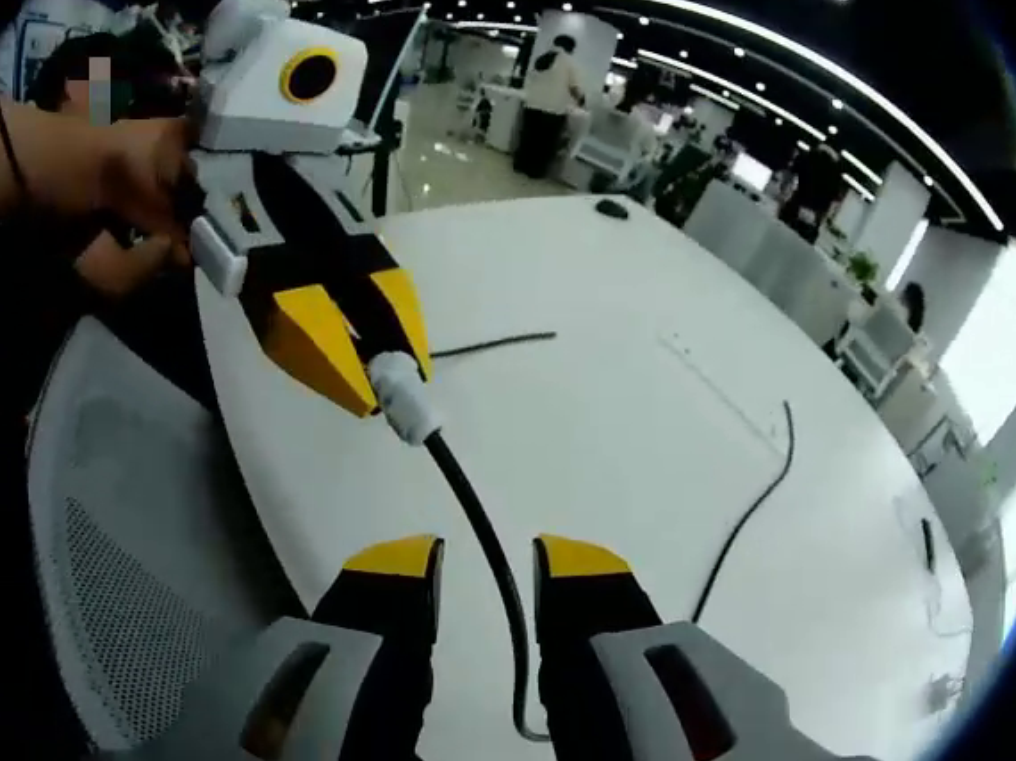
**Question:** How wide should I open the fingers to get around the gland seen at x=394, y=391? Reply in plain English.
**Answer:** Side to side, the width of the gland seen at x=394, y=391 is about 0.6 inches.

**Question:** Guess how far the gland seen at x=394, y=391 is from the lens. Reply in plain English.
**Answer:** The camera sees the gland seen at x=394, y=391 at a depth of 4.7 inches.

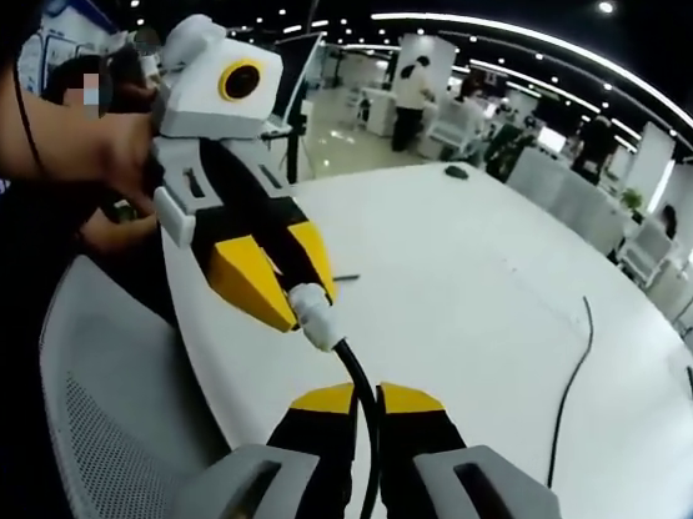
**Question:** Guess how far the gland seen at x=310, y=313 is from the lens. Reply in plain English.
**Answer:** The camera sees the gland seen at x=310, y=313 at a depth of 4.4 inches.

